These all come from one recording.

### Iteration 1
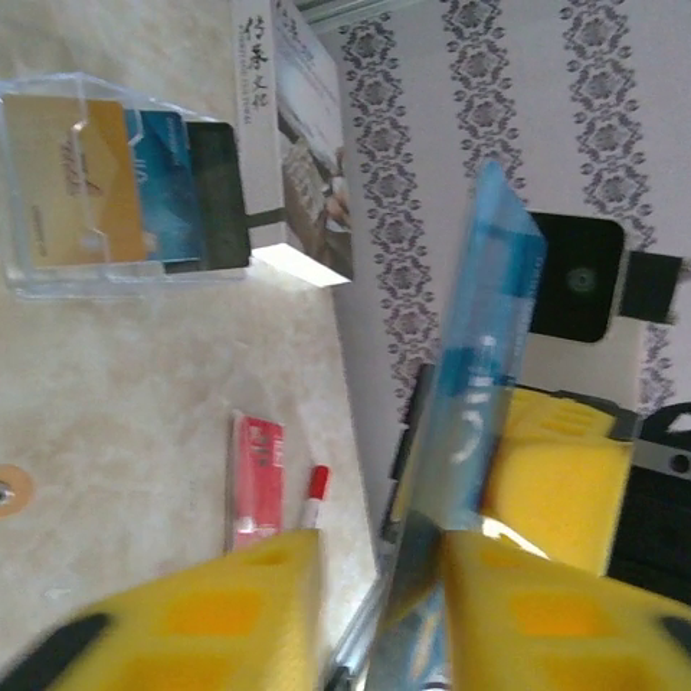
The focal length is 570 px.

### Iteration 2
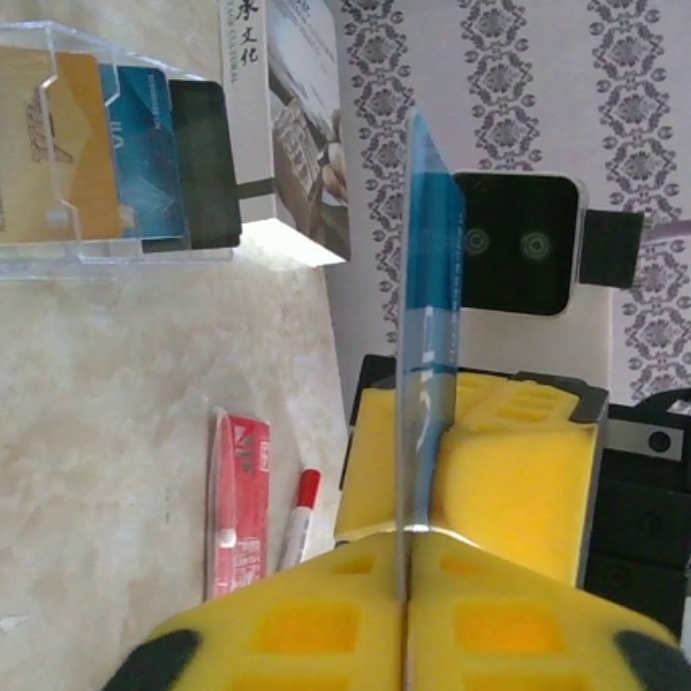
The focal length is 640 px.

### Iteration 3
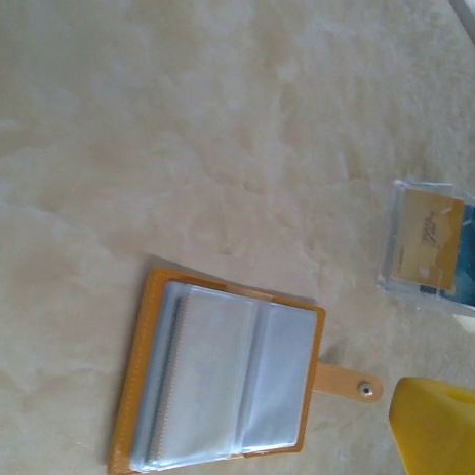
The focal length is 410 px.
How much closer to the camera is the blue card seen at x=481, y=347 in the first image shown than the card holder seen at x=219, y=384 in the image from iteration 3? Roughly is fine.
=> 13 centimeters
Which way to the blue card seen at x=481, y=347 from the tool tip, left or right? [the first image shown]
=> right
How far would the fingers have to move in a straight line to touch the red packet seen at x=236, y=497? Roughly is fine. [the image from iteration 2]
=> 37 centimeters
